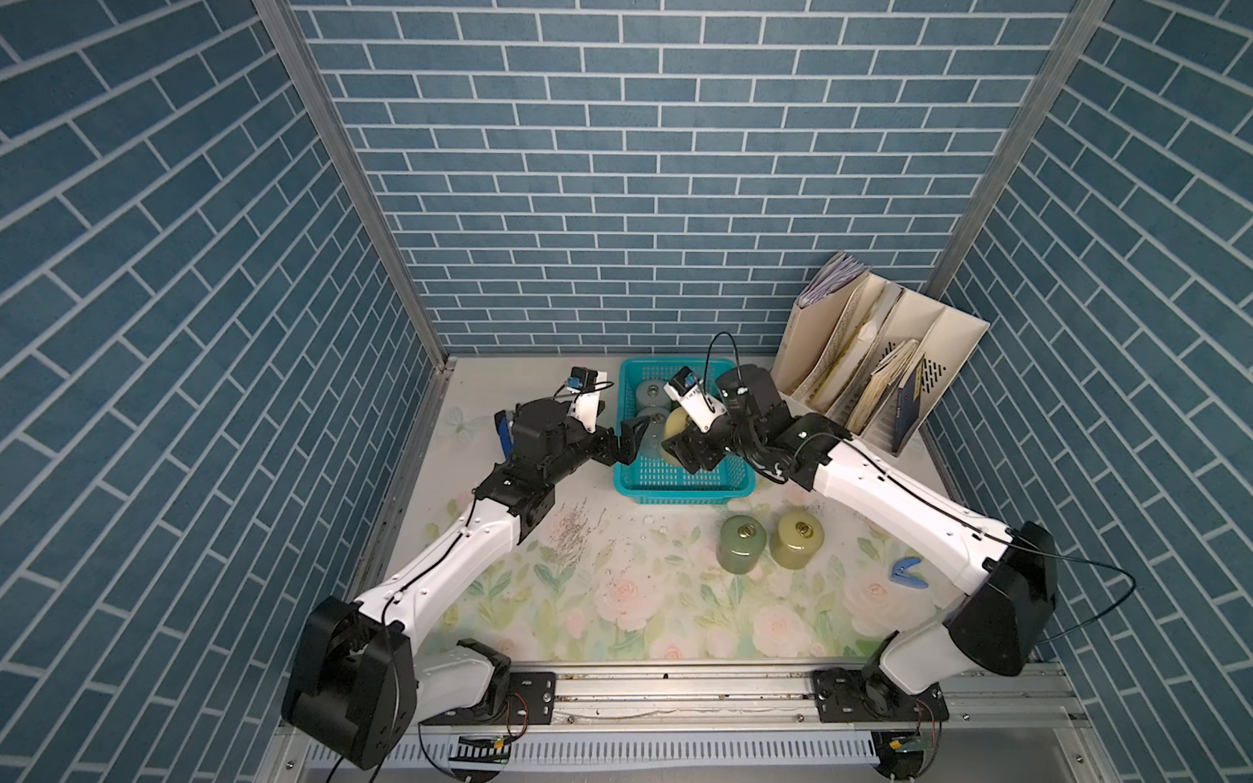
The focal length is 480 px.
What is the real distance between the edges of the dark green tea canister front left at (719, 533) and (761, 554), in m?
0.083
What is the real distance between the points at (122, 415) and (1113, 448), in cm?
124.0
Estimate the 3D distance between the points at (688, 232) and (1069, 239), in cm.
64.2
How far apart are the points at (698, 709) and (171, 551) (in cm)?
72.9
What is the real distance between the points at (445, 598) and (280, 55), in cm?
85.1
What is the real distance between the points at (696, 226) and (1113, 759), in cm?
110.2
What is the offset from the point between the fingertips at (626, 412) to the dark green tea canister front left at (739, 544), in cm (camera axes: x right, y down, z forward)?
19.5, 23.3, 4.3
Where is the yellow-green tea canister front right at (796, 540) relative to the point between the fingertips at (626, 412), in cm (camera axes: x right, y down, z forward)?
29.4, 22.6, 4.2
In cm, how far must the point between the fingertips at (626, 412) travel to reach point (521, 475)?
22.4
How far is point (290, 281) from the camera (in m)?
0.754
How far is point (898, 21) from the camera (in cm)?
73.4
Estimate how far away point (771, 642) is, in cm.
81.6
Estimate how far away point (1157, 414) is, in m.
0.633
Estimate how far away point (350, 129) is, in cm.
84.8
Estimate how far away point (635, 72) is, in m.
0.781
